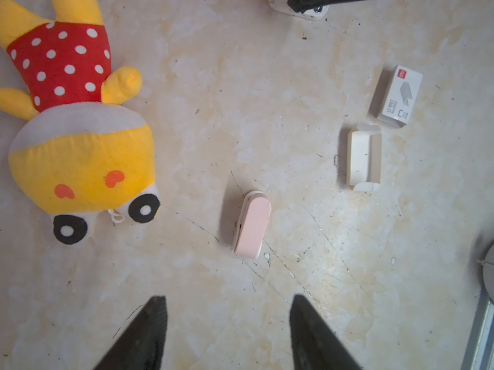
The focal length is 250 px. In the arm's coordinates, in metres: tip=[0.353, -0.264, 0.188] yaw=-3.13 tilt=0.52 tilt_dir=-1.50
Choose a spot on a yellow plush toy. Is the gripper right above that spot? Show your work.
Yellow plush toy: pixel (74, 107)
Where the gripper would land: (230, 228)
Offset right in the picture ≈ -0.133 m
Offset up in the picture ≈ 0.108 m
Picture right, in the arm's axes = (cos(yaw), sin(yaw)) = (cos(-3.13), sin(-3.13)) = (-1.000, -0.012)
Picture up, in the arm's axes = (-sin(yaw), cos(yaw)) = (0.012, -1.000)
Move = offset right × picture right + offset up × picture up = -0.133 × (-1.000, -0.012) + 0.108 × (0.012, -1.000) = (0.134, -0.106) m
New position = tip + move = (0.353, -0.264) + (0.134, -0.106) = (0.487, -0.370) m
Length of the move = √(0.134² + (-0.106)²) = 0.171 m
Lined up (within 0.02 m)? 0.171 ≥ 0.02, so no
